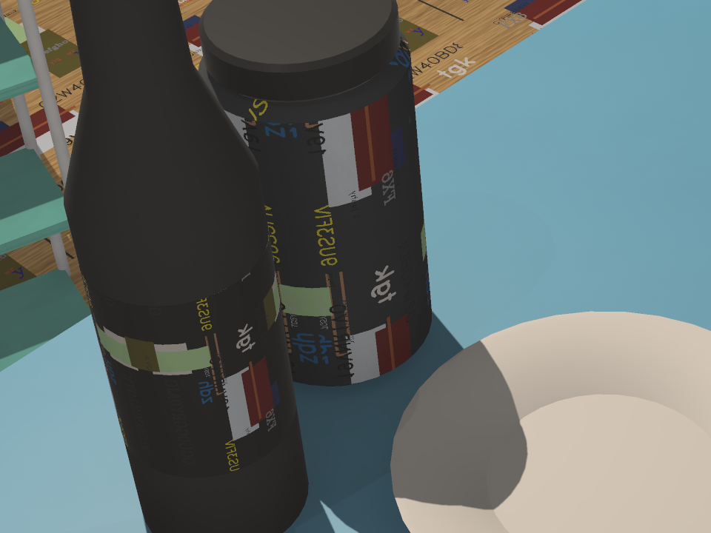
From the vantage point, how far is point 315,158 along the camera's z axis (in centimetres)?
56.2

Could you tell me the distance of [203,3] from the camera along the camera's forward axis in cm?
261.1

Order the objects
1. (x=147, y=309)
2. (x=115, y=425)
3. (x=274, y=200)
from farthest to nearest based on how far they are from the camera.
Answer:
(x=115, y=425) → (x=274, y=200) → (x=147, y=309)

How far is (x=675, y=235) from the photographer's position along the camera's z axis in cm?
68.8

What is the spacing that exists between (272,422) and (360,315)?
7.2 cm

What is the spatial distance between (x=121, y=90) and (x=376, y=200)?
0.440ft

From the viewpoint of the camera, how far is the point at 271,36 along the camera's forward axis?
0.56 m

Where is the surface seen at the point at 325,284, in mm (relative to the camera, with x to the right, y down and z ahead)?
(-11, 6, 597)

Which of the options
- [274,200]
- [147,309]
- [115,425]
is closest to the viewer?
[147,309]

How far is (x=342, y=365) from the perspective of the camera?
2.043 feet

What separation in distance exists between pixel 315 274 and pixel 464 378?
69 mm

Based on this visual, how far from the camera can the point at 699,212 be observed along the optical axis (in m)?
0.70

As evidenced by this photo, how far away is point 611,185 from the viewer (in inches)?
28.21

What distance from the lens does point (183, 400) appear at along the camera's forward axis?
0.53 m

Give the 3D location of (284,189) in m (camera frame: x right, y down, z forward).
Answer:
(-0.024, -0.026, 0.572)

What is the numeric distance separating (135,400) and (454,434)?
12.2 centimetres

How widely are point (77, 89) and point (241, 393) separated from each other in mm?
1978

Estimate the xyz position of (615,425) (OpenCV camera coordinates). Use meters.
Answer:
(0.093, 0.057, 0.604)

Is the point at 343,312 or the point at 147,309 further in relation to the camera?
the point at 343,312

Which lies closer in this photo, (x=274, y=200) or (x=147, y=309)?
(x=147, y=309)

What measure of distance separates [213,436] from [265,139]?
0.10m

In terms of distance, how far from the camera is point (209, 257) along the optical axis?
498 mm
